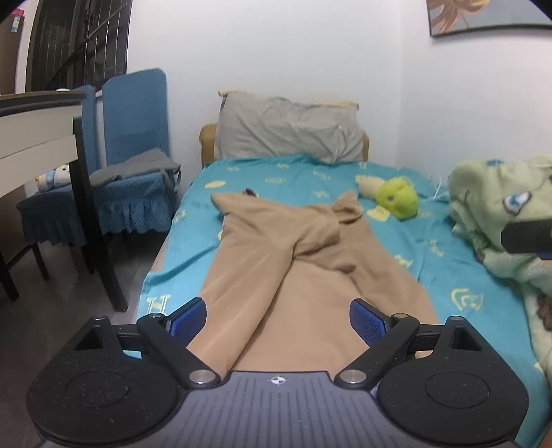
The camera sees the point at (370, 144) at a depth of 133.7 centimetres.
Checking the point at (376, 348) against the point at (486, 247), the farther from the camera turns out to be the point at (486, 247).
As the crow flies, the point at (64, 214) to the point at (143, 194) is 39.8 centimetres.
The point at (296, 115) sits 105.9 centimetres from the camera.
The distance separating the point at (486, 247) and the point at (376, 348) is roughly 52.3 centimetres.
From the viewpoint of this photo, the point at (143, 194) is 88.4 centimetres away.
